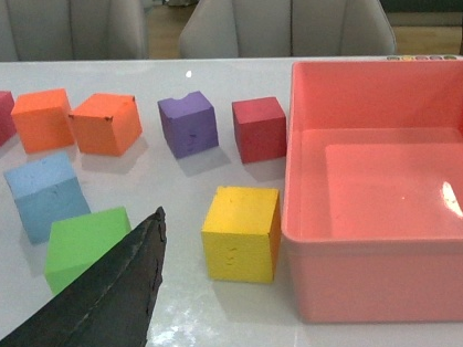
Input: up or down in the cam view to aim at the pink bin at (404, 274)
Use a full sentence.
Output: For the jaws to point directly at the pink bin, the camera frame direction is down.
Input: how far till the fingertips are even with the pink bin
Use a full sentence.
Output: Counting only the direction the gripper points, the pink bin is ahead of the jaw tips by 15.2 centimetres.
Input: Relative to where the hand is now, is the pink bin left or right? Tell me briefly.
Output: Measured against the claw, the pink bin lies right.
